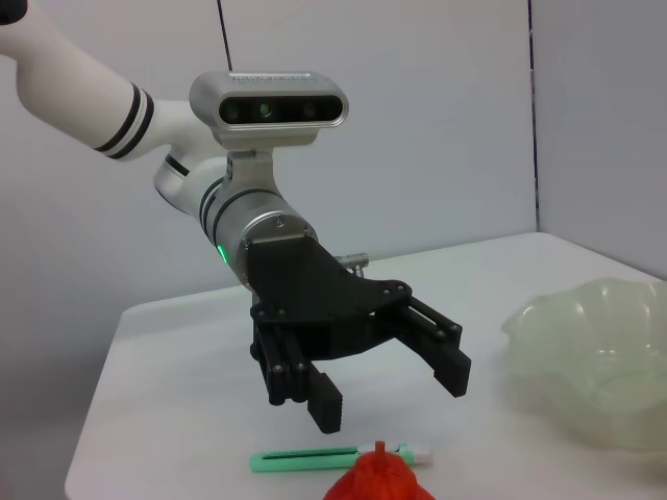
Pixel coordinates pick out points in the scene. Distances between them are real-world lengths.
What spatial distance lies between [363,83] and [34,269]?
19.32 inches

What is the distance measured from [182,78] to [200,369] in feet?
1.252

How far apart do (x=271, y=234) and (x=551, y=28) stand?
60.3 centimetres

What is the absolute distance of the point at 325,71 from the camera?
32.71 inches

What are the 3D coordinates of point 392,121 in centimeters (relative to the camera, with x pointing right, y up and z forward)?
(7.1, 17.8, 86.4)

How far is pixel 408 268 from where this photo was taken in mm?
852

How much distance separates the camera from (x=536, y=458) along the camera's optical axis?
0.424 metres

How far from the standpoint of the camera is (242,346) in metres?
0.666

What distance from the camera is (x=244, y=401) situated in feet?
1.801

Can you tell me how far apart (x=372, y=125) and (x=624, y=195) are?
0.329 m

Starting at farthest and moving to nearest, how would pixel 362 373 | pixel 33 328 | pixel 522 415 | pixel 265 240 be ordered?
pixel 33 328 → pixel 362 373 → pixel 522 415 → pixel 265 240

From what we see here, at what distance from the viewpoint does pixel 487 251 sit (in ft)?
2.873

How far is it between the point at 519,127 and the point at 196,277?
0.500 metres

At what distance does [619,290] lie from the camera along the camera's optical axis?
1.781ft

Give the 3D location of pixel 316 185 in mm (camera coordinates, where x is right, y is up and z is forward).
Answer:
(-33, 91, 871)

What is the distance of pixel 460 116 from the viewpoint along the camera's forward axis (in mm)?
878

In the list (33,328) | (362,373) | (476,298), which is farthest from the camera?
(33,328)

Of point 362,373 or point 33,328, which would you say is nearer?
point 362,373

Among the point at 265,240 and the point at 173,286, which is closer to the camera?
the point at 265,240

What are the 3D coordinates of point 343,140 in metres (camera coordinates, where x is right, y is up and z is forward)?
(0.004, 0.152, 0.860)

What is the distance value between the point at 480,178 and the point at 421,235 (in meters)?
0.118

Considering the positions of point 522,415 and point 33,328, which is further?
point 33,328

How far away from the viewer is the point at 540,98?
0.874 m
